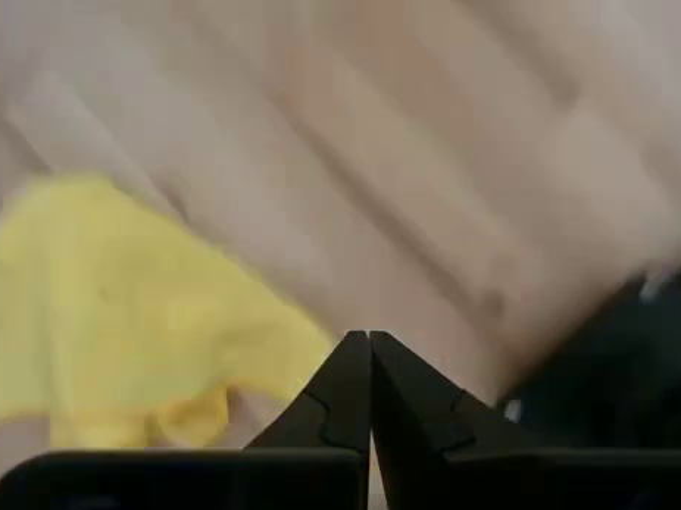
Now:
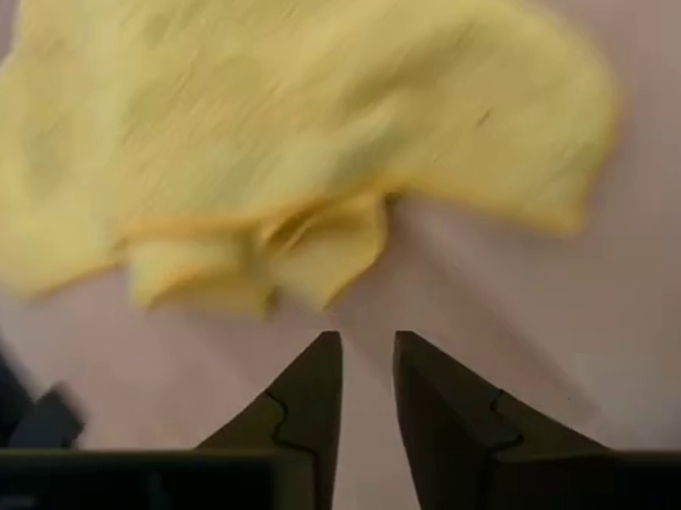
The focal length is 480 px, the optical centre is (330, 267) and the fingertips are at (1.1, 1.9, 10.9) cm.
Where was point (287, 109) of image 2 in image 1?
[181, 346]
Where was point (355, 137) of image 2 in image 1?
[217, 364]
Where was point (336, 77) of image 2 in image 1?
[207, 332]
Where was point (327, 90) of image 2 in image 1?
[203, 339]
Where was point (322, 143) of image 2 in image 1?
[200, 367]
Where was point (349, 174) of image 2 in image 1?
[213, 382]
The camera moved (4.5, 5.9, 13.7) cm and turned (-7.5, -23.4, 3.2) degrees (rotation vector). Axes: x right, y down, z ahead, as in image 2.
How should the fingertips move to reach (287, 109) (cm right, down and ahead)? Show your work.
In image 1: (181, 346)
Lens distortion: small
Corrected for the turn = (181, 346) rotated by (7.5, 23.4, -3.2) degrees = (385, 282)
Shift in y = 282 − 109 = 173 px
Pixels from centre = 282 − 267 = 15 px
Depth = (focal length × move down − pixels from centre × move ahead) ÷ shift = (480 × 5.9 − 15 × 13.7) ÷ 173 = (2832 − 205.5) ÷ 173 = 2626.5 ÷ 173 = 15.2 cm
Right of the camera = (x − centre x) × depth ÷ focal length = (287 − 330) × 15.2 ÷ 480 = -1.4 cm
Down from the camera = (y − centre y) × depth ÷ focal length = (109 − 267) × 15.2 ÷ 480 = -5.0 cm
From the fingertips = (right, down, depth) − fingertips = (-1.4, -5.0, 15.2) − (1.1, 1.9, 10.9) = (-2.5, -6.9, 4.3) cm
If I closed now, would that point be between the fingertips? no
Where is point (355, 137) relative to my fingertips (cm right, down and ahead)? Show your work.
In image 1: (217, 364)
Lens distortion: small
Corrected for the turn = (217, 364) rotated by (7.5, 23.4, -3.2) degrees = (420, 299)
Shift in y = 299 − 137 = 162 px
Pixels from centre = 299 − 267 = 32 px
Depth = (focal length × move down − pixels from centre × move ahead) ÷ shift = (480 × 5.9 − 32 × 13.7) ÷ 162 = (2832 − 438.4) ÷ 162 = 2393.6 ÷ 162 = 14.8 cm
Right of the camera = (x − centre x) × depth ÷ focal length = (355 − 330) × 14.8 ÷ 480 = 0.8 cm
Down from the camera = (y − centre y) × depth ÷ focal length = (137 − 267) × 14.8 ÷ 480 = -4.0 cm
From the fingertips = (right, down, depth) − fingertips = (0.8, -4.0, 14.8) − (1.1, 1.9, 10.9) = (-0.3, -5.9, 3.9) cm
If I closed now, would that point be between the fingertips? no
